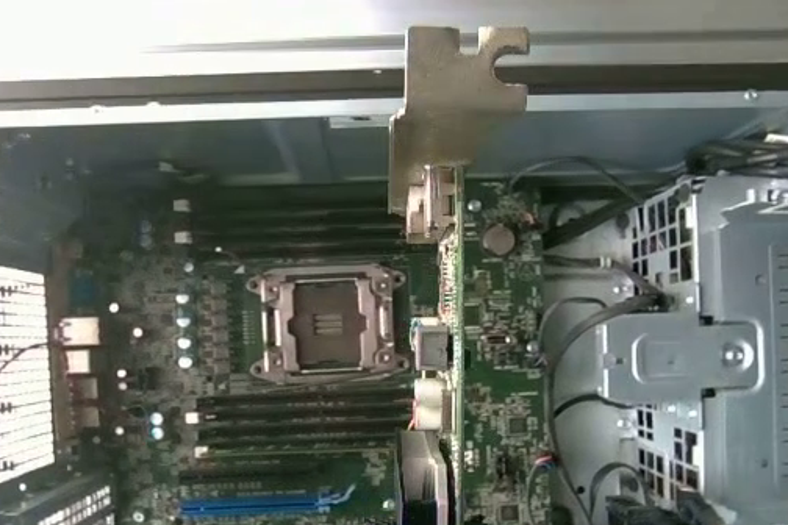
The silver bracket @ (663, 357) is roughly 4.8 centimeters across.
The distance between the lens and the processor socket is 40.1 centimeters.
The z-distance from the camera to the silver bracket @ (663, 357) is 32.9 centimeters.
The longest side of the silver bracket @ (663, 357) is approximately 8.4 centimeters.
